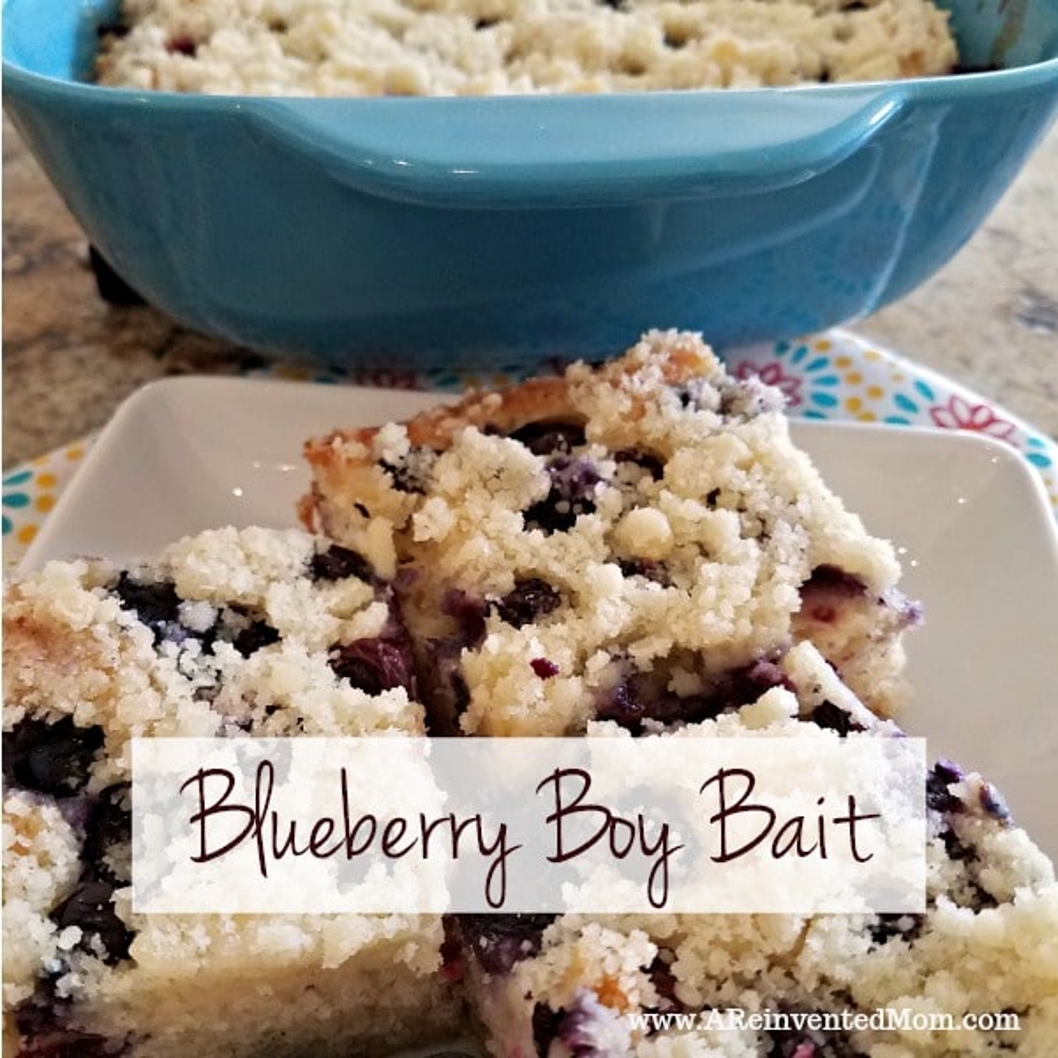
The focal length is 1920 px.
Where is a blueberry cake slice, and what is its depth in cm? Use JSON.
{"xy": [614, 549], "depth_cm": 24.0}
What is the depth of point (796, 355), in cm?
32.5
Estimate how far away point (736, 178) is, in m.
0.247
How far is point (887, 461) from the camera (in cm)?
28.8
